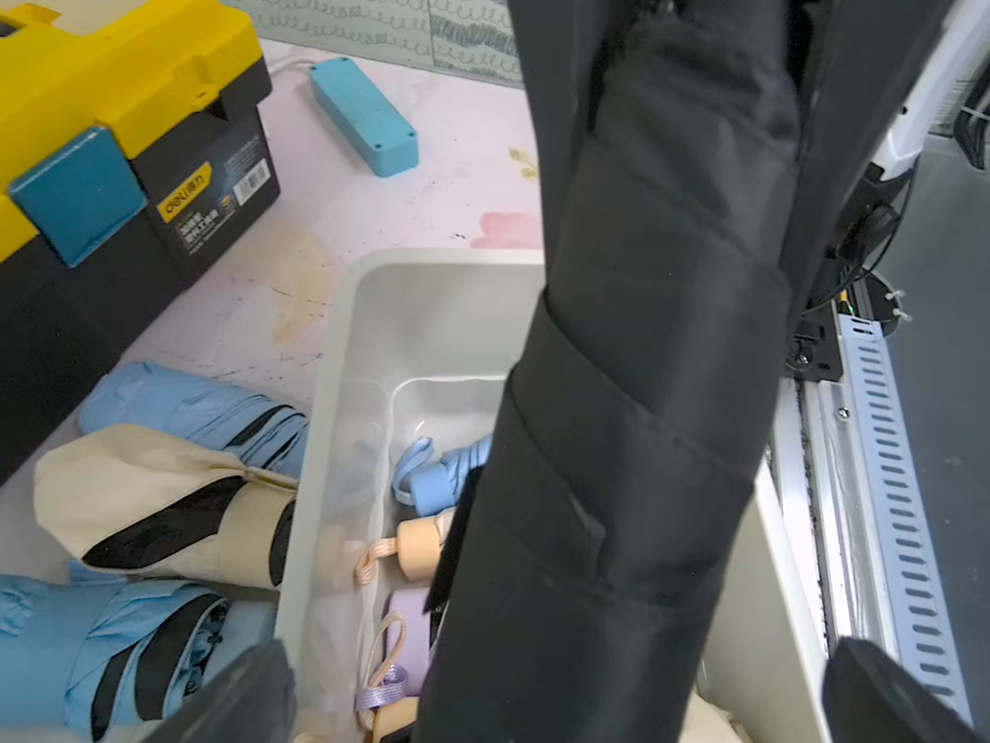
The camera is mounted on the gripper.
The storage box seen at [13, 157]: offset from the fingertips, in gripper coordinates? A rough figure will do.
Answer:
Move the gripper 30cm to the left, 4cm up and 26cm forward.
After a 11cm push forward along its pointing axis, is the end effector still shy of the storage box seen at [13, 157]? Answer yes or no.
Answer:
Yes.
